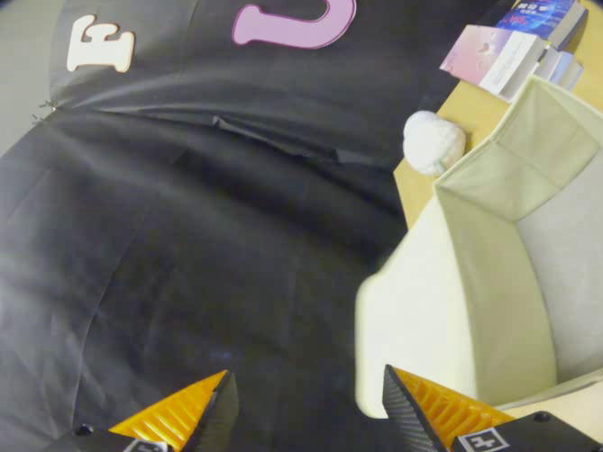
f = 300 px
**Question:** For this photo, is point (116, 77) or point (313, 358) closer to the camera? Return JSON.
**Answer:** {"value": "point (313, 358)"}

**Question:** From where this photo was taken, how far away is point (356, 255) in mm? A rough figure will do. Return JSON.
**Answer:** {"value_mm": 695}

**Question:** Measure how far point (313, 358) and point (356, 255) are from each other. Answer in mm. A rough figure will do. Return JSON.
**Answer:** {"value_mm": 303}

